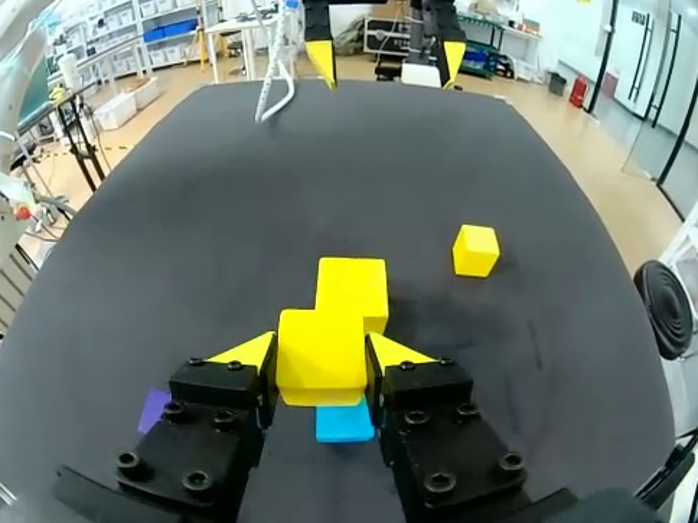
Which is the more distant of the point at (469, 18) and the yellow cube near (320, 352)? point at (469, 18)
What's the z-distance of the point at (421, 52) from the camera, in meters? Just the number. 1.987
From the camera's point of view, which is nearer: the point at (485, 375) or the point at (440, 261)? point at (485, 375)
In this picture, how far from the camera is the point at (577, 280), in meters? Just the number. 0.239
Tell me if the point at (498, 402) is nearer to the camera than 0.4m. Yes.
how about the point at (375, 448), is it farther than 0.1m from the camera Yes.
Tell me the distance between the yellow cube near (320, 352) and the point at (421, 52). Report lengths in meters. Just the number. 2.609
